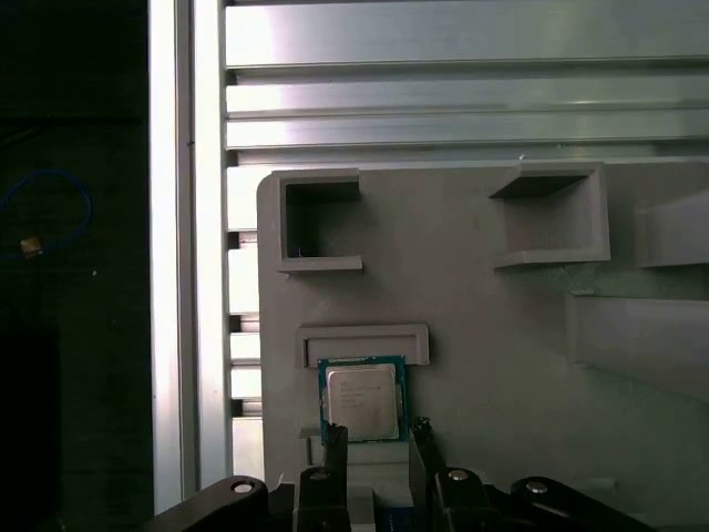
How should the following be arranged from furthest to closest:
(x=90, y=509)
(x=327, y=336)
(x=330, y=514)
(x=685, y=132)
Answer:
(x=90, y=509), (x=685, y=132), (x=327, y=336), (x=330, y=514)

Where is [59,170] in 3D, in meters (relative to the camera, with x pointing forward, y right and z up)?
(1.072, -0.732, 0.251)

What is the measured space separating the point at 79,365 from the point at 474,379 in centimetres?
113.2

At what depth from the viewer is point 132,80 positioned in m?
1.08

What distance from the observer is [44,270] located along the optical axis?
3.486 feet

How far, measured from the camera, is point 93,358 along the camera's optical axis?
1.05 metres

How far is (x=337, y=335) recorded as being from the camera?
0.19 m

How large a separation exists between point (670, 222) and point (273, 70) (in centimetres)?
19.4

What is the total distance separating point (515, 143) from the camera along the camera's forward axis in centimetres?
21.2

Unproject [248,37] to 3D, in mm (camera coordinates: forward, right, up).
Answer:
(213, -52, 115)

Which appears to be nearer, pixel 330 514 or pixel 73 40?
pixel 330 514

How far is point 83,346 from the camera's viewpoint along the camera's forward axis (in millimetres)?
1055

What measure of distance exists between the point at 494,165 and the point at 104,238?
109.3 centimetres

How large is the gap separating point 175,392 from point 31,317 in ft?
3.62

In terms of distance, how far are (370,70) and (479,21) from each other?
5.8 centimetres

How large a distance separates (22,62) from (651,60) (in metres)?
1.37

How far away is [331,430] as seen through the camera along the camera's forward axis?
0.15m

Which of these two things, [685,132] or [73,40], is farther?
[73,40]

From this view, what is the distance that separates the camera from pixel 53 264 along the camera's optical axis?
1064 mm

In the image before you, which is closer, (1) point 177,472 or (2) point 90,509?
(1) point 177,472

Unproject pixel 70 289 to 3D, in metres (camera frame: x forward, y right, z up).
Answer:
(1.061, -0.696, -0.045)

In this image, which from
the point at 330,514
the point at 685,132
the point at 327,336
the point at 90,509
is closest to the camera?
the point at 330,514

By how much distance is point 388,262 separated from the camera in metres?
0.20
